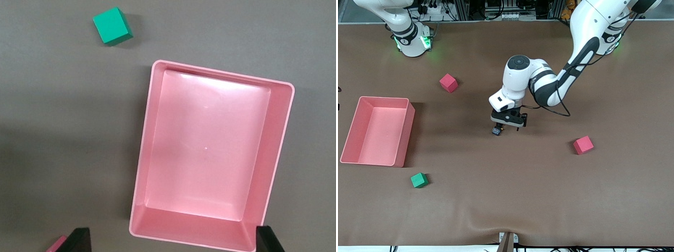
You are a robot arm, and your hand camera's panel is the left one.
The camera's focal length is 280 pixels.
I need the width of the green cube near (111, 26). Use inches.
2.2
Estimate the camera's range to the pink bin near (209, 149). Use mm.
587
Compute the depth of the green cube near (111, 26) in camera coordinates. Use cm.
49.6
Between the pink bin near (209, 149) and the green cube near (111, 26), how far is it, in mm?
301
